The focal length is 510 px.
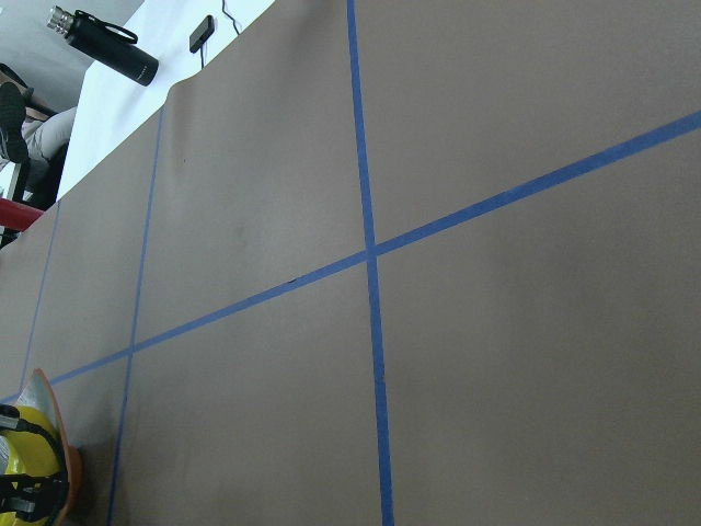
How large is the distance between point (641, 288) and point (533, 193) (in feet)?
0.299

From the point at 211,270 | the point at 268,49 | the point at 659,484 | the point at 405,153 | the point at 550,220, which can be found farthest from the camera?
the point at 268,49

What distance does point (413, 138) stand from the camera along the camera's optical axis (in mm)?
417

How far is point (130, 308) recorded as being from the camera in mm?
683

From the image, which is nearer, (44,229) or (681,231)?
(681,231)

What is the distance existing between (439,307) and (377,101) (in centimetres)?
21.0

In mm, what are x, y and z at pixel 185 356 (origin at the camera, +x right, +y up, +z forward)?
(-183, -105, 558)

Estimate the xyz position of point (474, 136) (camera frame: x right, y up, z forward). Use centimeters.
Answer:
(9.2, 9.3, 37.6)

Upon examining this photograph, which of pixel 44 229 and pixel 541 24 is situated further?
pixel 44 229

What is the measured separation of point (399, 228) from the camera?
401 millimetres

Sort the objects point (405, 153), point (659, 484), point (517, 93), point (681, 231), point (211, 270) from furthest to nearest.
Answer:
point (211, 270) > point (405, 153) > point (517, 93) > point (681, 231) > point (659, 484)

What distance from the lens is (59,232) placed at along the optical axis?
98.2cm

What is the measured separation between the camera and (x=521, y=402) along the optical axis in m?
0.298

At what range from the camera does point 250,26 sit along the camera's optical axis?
0.672 meters

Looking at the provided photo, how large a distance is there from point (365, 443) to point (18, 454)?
0.450 meters

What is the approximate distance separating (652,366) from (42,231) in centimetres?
114.6

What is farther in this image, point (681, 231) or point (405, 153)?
point (405, 153)

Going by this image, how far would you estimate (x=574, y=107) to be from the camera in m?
0.328

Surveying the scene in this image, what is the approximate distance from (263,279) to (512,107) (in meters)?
0.277

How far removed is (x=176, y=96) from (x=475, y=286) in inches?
24.25

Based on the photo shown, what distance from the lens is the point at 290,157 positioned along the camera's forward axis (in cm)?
52.6

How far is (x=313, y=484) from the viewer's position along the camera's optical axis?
386 millimetres

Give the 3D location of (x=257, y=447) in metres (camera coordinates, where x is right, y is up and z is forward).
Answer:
(-0.081, -0.162, 0.440)
